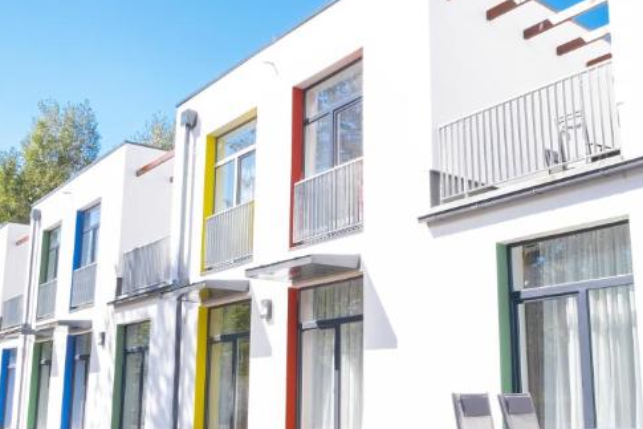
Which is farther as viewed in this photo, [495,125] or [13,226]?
[13,226]

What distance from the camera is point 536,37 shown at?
442 inches

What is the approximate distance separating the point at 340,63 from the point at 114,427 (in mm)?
9644

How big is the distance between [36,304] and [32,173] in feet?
57.0

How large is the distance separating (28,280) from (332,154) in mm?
14514

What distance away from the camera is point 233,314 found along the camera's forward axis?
520 inches

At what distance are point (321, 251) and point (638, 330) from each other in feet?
17.9

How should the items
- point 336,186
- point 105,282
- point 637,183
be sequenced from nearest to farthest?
point 637,183 → point 336,186 → point 105,282

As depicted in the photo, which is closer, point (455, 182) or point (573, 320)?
point (573, 320)

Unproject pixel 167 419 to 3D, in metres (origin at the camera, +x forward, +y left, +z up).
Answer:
(13.93, 2.81, -3.83)

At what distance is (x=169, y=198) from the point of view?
60.2 ft

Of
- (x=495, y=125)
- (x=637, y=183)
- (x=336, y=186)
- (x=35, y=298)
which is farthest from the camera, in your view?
(x=35, y=298)

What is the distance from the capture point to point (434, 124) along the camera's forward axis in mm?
9431

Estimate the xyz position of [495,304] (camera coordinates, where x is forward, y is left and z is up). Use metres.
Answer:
(8.03, -1.97, -1.02)

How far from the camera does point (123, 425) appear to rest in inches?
639

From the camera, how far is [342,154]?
37.6 feet

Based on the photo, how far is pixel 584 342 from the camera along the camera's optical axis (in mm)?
7242

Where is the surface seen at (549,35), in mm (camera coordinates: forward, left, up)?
(11477, -3662, 2858)

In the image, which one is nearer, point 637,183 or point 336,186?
point 637,183

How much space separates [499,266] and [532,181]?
106cm

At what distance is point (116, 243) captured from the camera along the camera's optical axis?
1751 cm

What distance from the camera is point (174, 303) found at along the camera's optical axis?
1451 cm

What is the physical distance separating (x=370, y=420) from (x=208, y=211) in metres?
6.55
